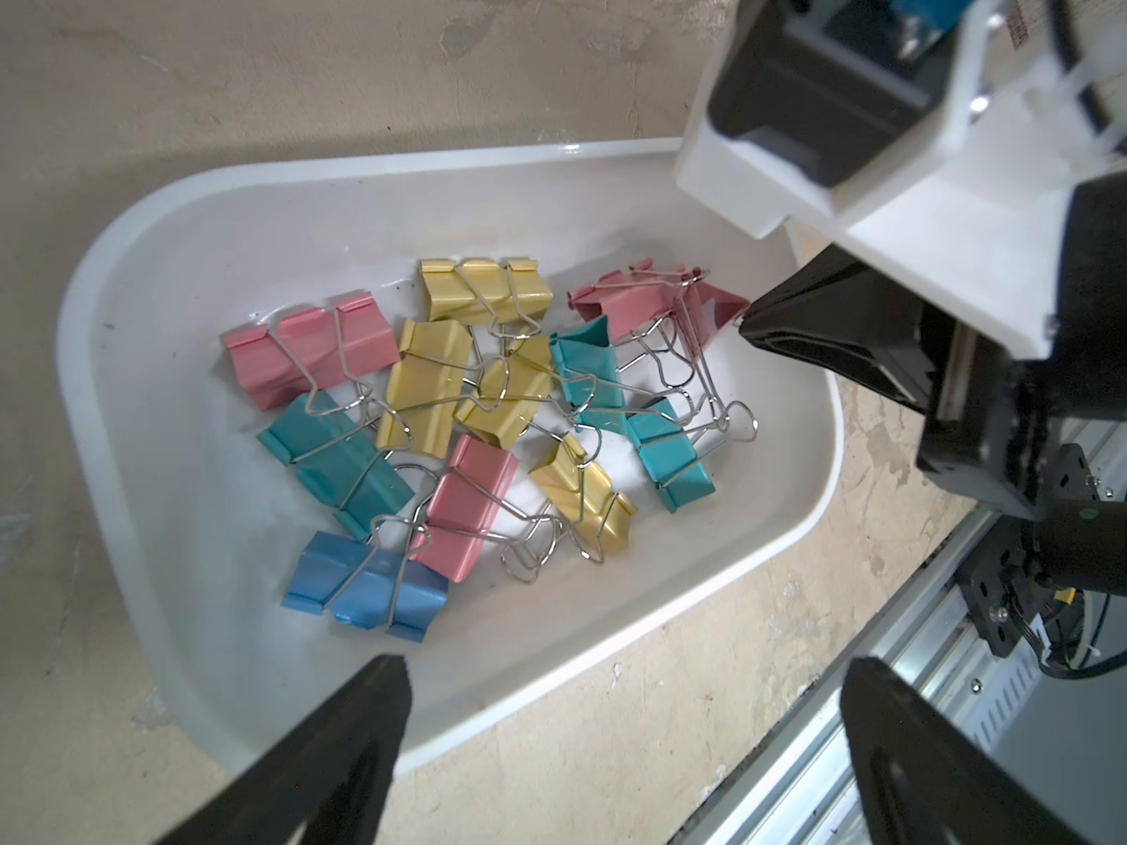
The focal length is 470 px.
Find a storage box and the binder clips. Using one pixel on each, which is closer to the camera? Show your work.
Storage box: pixel (72, 351), depth ≈ 10.7 cm
Binder clips: pixel (445, 410), depth ≈ 18.6 cm
Compare the depths: 10.7 < 18.6
Answer: storage box
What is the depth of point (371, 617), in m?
0.171
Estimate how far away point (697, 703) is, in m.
0.243
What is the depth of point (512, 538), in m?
0.204
